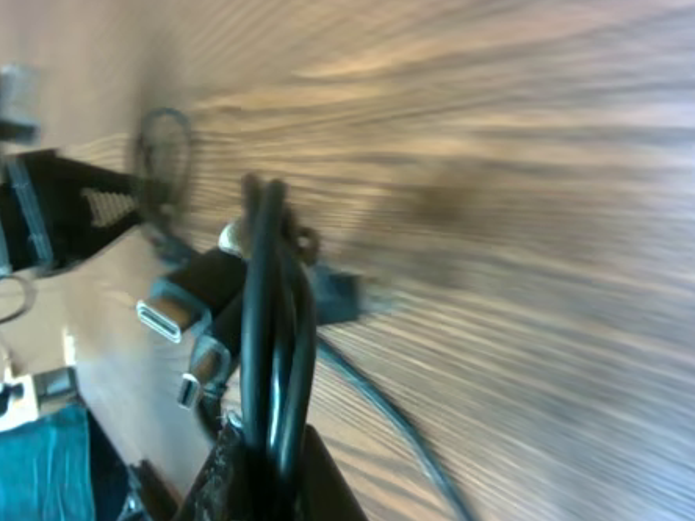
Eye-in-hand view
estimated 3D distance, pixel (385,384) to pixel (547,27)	13.9 centimeters.
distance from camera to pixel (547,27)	14.1 centimeters.
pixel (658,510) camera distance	13.9 centimeters.
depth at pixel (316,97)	22.0 centimeters.
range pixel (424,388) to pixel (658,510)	7.8 centimeters.
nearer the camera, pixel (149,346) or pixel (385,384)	Pixel (385,384).
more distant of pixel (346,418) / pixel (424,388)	Pixel (346,418).
